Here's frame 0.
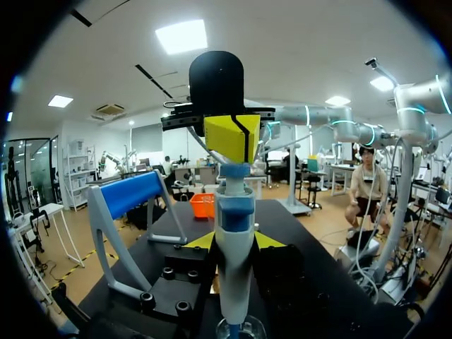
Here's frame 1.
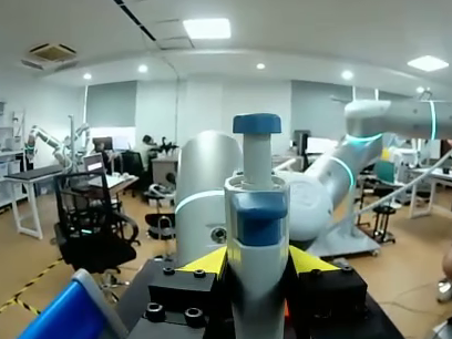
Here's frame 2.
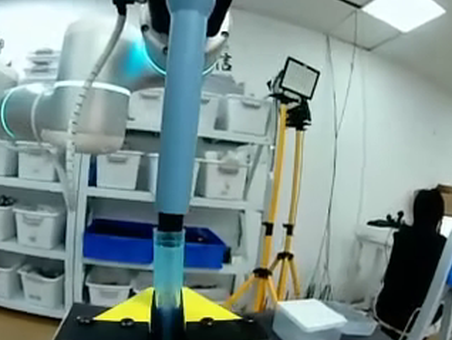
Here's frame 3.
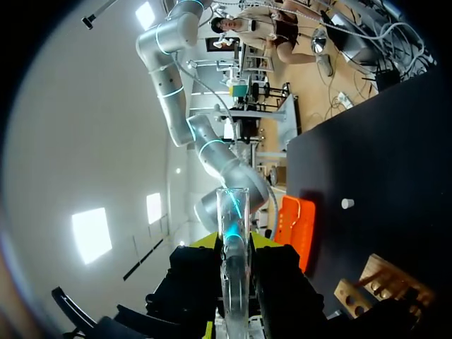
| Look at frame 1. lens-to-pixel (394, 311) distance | 1.1 metres |
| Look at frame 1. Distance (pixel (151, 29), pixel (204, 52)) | 1.1 metres |
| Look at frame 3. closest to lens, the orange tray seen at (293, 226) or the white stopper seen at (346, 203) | the white stopper |
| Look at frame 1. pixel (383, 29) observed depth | 2.1 metres |
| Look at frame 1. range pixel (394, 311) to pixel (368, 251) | 1.0 metres |
